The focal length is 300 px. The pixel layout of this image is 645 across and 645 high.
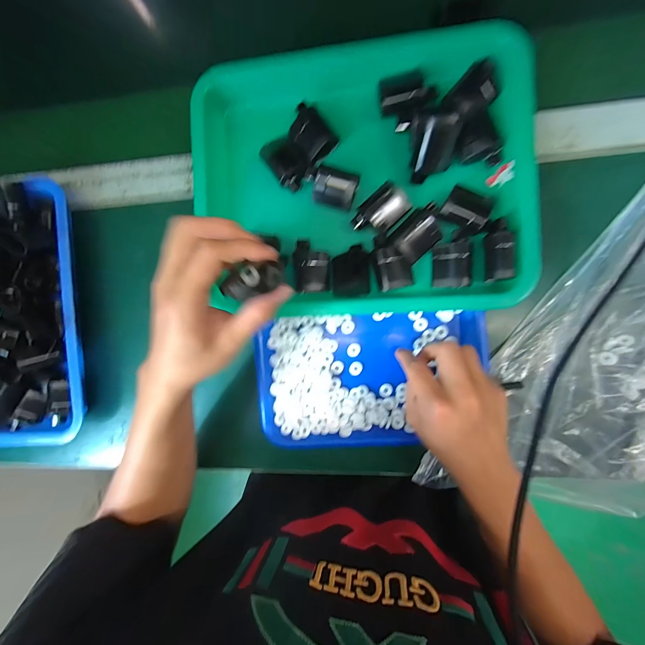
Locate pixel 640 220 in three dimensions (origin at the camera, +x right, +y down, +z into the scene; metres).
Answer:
(0.287, -0.092, 0.271)

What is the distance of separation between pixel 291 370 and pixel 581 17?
52.1 centimetres

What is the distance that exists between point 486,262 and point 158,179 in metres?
0.396

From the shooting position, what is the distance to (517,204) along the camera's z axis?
10.93 inches

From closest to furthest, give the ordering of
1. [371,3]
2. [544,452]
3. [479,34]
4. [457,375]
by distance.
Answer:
[457,375]
[479,34]
[544,452]
[371,3]

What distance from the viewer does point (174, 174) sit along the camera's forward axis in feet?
1.250

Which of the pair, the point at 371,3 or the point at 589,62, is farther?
the point at 371,3

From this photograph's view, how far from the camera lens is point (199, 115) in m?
0.315

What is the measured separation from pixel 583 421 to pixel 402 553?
8.95 inches

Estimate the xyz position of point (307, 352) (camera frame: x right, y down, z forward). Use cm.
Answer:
(-1.7, 3.6, 35.0)

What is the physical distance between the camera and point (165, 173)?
15.02 inches

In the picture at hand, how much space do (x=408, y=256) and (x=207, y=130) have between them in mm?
249

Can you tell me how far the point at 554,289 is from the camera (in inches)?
12.77

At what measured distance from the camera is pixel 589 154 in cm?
31.1

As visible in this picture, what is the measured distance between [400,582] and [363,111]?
17.09 inches

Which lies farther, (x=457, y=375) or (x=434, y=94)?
(x=434, y=94)

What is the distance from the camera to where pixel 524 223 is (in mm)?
274

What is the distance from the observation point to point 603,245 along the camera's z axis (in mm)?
295

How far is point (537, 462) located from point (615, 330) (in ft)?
0.514

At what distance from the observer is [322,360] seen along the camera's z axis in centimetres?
35.1

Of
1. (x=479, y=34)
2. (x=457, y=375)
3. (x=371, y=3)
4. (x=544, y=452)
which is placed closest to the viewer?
(x=457, y=375)

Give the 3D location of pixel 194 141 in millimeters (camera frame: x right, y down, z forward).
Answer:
(-134, -189, 314)
